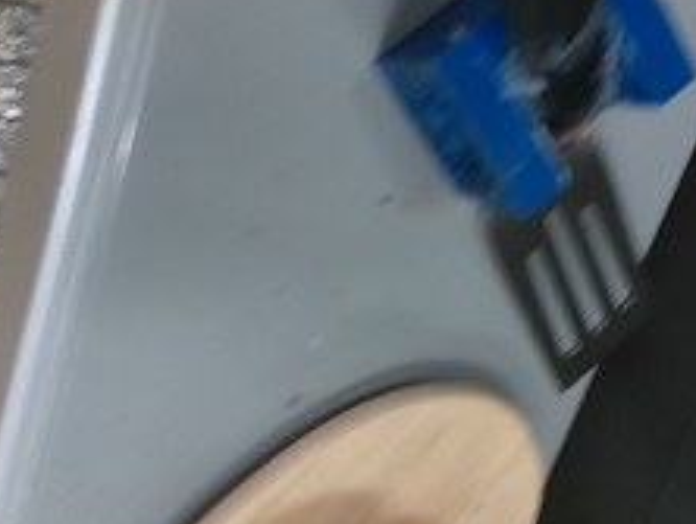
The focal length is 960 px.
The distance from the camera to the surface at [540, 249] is 28 centimeters.
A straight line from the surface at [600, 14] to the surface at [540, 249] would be 10 centimeters long.
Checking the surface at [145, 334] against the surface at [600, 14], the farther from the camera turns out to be the surface at [145, 334].
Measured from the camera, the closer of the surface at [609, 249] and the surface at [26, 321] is the surface at [26, 321].
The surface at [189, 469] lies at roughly 25 centimeters from the camera.
